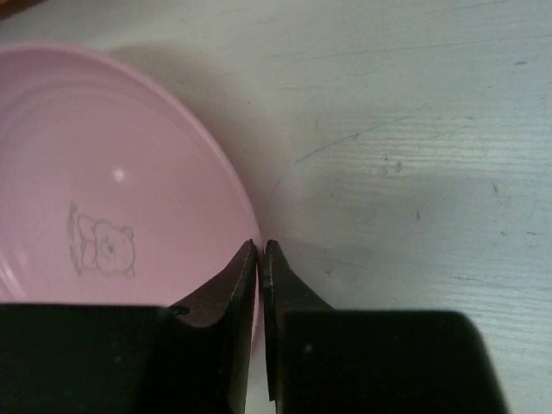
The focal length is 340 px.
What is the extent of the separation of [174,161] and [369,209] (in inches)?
3.86

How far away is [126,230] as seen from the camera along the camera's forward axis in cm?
18.9

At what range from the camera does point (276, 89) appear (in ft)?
0.527

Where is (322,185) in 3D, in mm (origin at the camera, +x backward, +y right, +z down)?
(-157, 21, -12)

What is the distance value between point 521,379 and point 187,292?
153 millimetres

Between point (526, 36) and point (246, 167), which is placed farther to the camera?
point (246, 167)

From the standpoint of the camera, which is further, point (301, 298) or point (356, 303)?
point (356, 303)

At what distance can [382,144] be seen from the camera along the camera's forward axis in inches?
5.73

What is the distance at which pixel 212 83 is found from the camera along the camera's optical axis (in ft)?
0.562

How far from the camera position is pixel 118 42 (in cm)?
18.9

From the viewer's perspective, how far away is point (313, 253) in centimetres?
16.1

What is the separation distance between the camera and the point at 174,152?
170 millimetres

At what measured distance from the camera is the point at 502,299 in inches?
5.16

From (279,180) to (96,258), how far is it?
0.123m

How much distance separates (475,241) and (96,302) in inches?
8.17

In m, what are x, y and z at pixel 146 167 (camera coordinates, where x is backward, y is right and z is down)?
(-0.177, -0.068, -0.023)

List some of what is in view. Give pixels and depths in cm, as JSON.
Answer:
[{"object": "pink plate", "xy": [103, 190], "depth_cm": 18.8}, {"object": "worktop", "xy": [415, 129], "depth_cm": 14.0}]

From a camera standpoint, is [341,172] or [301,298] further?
[341,172]
